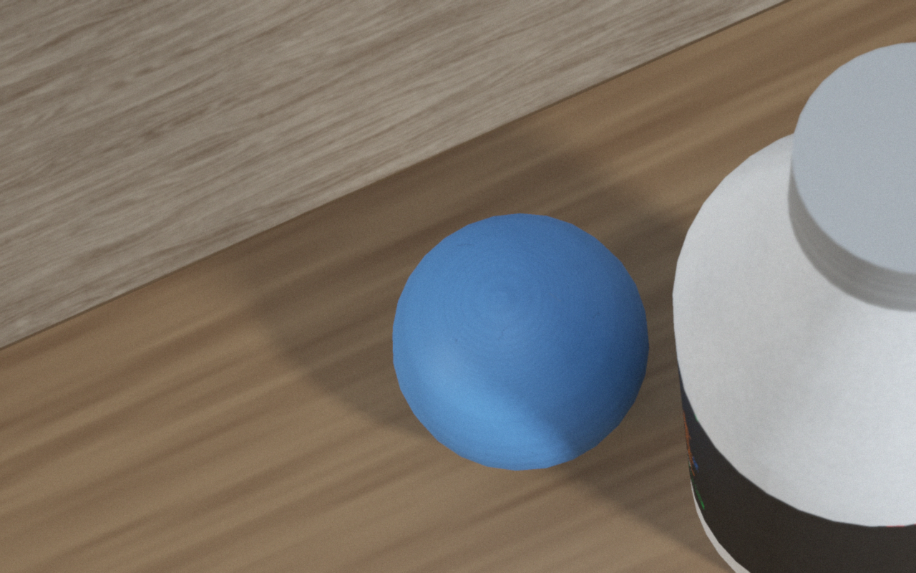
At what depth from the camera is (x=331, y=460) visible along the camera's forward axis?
339 mm

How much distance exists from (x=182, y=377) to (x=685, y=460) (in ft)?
0.417

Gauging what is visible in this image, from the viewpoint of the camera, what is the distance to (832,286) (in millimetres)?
179

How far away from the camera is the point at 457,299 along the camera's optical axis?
28.8 cm

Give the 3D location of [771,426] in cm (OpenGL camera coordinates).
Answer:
(4.5, -2.0, -20.0)

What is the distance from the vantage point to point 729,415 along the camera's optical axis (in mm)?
205

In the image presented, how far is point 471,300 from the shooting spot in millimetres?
286

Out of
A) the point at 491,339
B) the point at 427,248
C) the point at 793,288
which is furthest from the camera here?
the point at 427,248

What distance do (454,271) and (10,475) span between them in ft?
0.450

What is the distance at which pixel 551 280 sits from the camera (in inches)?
11.26

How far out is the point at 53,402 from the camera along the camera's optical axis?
14.07 inches

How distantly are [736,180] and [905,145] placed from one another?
5.1 cm

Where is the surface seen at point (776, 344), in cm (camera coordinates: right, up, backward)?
(4.4, -0.8, -19.1)

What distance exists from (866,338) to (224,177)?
1.287 meters

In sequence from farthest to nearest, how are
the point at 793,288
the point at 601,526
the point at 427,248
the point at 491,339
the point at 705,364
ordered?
the point at 427,248 > the point at 601,526 > the point at 491,339 > the point at 705,364 > the point at 793,288

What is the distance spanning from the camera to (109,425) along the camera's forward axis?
0.352 metres

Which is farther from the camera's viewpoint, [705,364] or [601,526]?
[601,526]

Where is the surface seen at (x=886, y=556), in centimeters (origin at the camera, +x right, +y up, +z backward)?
(7.3, -4.6, -23.9)

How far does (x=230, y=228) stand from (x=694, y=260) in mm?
1225

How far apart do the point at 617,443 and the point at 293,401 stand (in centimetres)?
8.0

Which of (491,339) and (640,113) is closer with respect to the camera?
(491,339)

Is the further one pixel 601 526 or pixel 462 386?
pixel 601 526

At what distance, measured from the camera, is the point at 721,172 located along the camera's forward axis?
347 mm
